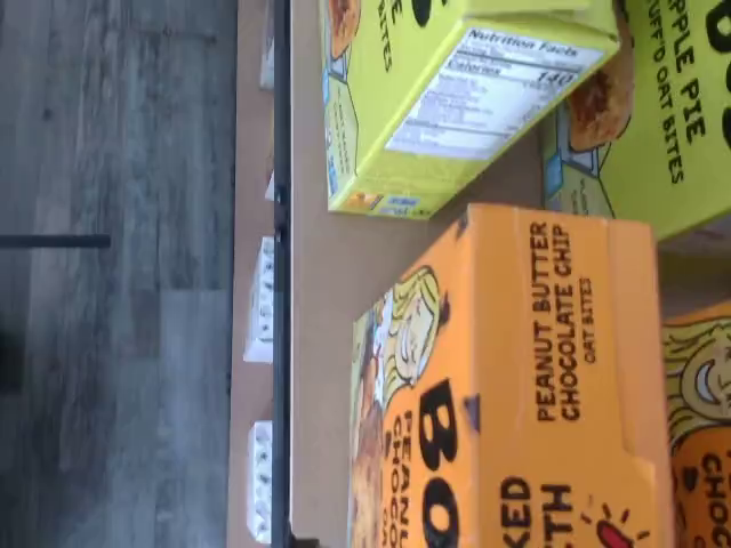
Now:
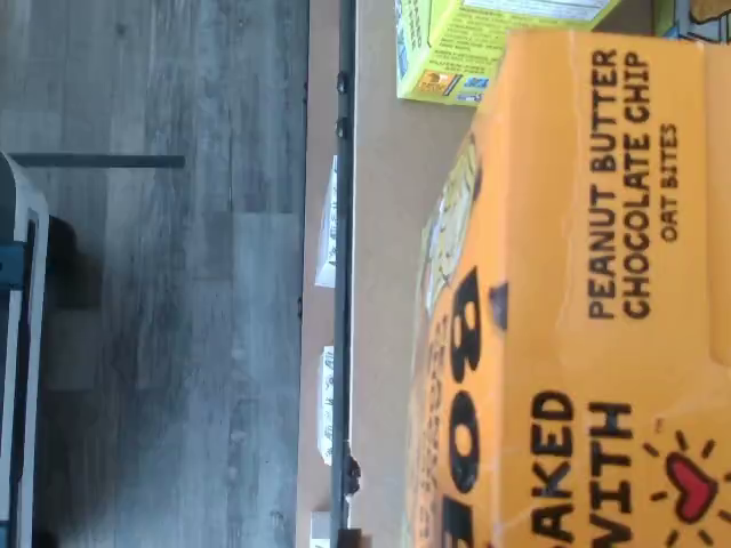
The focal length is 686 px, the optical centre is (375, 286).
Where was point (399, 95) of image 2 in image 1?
[329, 208]
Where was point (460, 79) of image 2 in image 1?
[382, 198]
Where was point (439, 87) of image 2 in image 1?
[364, 203]
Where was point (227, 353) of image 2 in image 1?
[153, 431]
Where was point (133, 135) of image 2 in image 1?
[58, 215]
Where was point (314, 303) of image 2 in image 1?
[244, 379]
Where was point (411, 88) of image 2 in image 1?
[340, 203]
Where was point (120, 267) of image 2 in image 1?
[42, 347]
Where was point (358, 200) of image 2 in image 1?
[296, 298]
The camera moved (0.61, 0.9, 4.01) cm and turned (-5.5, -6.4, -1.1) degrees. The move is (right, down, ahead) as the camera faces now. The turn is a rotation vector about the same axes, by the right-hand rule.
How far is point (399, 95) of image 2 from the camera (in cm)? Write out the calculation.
Match in image 1: (329, 208)
Lens distortion: small
Without the rotation = (329, 208) rotated by (5.5, 6.4, 1.1) degrees = (408, 140)
Parallax in y = 140 − 95 = 45 px
Pixels from centre = 140 − 286 = -146 px
Depth = (focal length × move down − pixels from centre × move ahead) ÷ parallax = (686 × 0.9 − (-146) × 4.01) ÷ 45 = (617.4 − (-585.46)) ÷ 45 = 1202.86 ÷ 45 = 26.7 cm
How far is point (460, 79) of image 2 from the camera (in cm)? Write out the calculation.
Match in image 1: (382, 198)
Lens distortion: small
Without the rotation = (382, 198) rotated by (5.5, 6.4, 1.1) degrees = (462, 130)
Parallax in y = 130 − 79 = 51 px
Pixels from centre = 130 − 286 = -156 px
Depth = (focal length × move down − pixels from centre × move ahead) ÷ parallax = (686 × 0.9 − (-156) × 4.01) ÷ 51 = (617.4 − (-625.56)) ÷ 51 = 1242.96 ÷ 51 = 24.4 cm
